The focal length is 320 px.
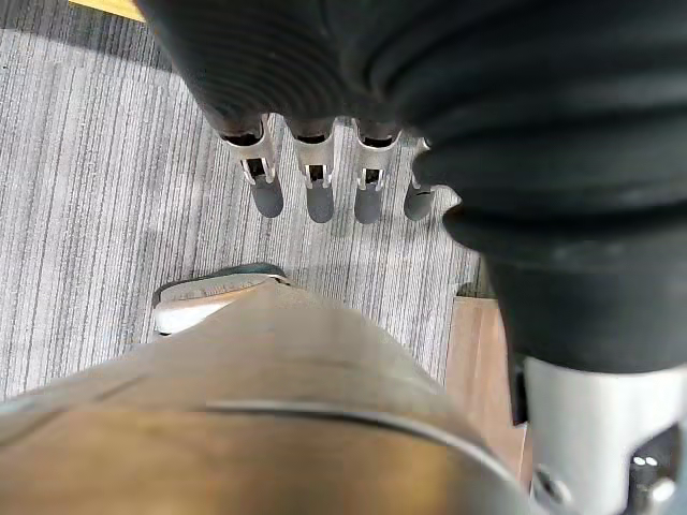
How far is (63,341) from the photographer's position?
1.569 feet

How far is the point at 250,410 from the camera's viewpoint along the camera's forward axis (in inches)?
2.75

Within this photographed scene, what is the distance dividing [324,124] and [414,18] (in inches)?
2.87

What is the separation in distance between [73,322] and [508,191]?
24.36 inches

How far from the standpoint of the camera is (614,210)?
0.151 ft

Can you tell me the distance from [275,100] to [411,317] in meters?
0.525

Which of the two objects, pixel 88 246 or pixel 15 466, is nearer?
pixel 15 466

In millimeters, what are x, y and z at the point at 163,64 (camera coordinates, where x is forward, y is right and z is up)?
(473, -278, 296)

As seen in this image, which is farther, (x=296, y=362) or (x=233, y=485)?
(x=296, y=362)

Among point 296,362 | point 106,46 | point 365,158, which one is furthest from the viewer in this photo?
point 106,46

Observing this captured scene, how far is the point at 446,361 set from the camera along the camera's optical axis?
59.2cm

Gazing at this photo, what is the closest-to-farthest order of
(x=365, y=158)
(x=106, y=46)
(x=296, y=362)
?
(x=296, y=362) → (x=365, y=158) → (x=106, y=46)

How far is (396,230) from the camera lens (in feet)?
1.826

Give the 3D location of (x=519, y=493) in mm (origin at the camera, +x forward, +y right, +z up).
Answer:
(76, 38, -52)

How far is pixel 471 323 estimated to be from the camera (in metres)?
0.581

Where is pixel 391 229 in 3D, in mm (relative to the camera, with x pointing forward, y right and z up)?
(554, 64, 66)

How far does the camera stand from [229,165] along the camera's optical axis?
497 mm

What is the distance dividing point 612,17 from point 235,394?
0.090m

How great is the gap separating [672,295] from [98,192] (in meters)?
0.604

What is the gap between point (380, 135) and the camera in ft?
0.399

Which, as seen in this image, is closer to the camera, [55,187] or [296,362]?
[296,362]

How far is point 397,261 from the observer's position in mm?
560

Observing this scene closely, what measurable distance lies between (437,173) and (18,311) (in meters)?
0.650
